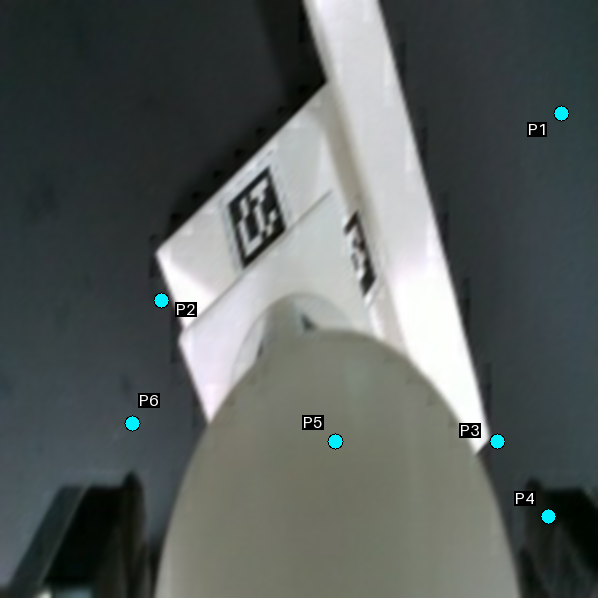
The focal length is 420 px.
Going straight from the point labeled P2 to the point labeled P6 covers 37 millimeters.
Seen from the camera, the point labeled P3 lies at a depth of 218 millimeters.
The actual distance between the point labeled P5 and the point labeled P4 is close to 40 millimeters.
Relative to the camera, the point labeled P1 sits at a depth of 198 millimeters.
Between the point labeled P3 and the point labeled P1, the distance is 95 millimeters.
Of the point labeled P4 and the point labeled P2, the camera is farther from the point labeled P2.
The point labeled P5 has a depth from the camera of 71 millimeters.
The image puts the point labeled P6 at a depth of 202 millimeters.
